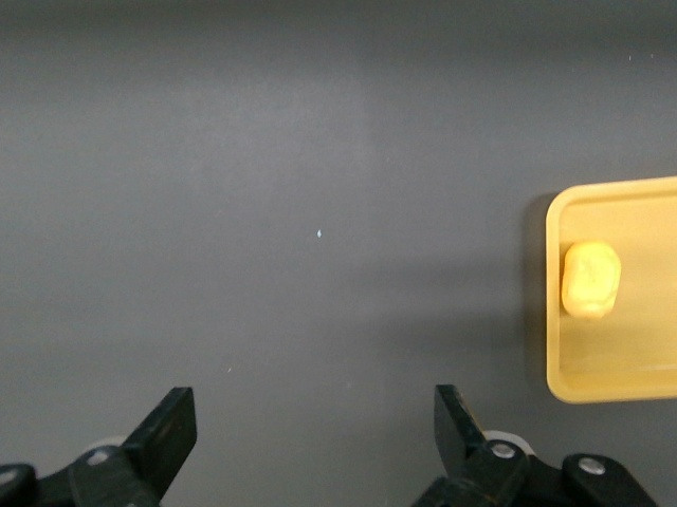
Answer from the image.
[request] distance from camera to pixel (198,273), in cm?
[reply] 52.2
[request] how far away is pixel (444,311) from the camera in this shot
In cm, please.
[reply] 51.4
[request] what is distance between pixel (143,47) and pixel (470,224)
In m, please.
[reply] 0.439
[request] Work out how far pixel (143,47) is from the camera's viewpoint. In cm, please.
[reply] 47.6
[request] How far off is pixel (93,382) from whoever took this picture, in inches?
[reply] 21.9
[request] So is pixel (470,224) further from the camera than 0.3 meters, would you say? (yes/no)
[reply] yes
